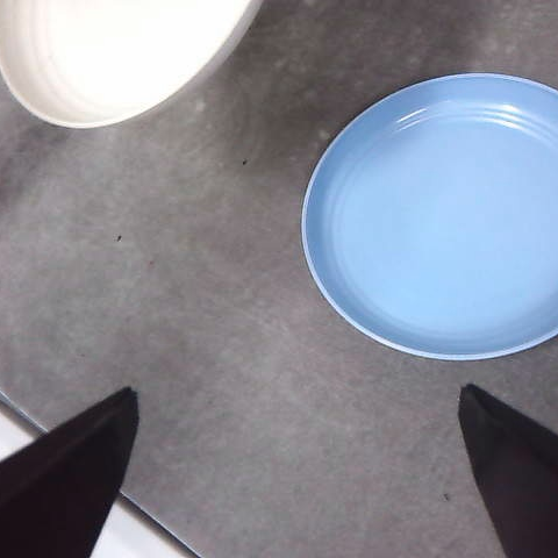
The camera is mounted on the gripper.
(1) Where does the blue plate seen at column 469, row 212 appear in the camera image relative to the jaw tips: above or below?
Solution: In the camera image, the blue plate seen at column 469, row 212 is above the jaw tips.
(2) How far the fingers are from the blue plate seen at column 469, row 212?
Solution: It's 0.260 m.
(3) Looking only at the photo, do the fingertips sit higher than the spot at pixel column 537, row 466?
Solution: Yes.
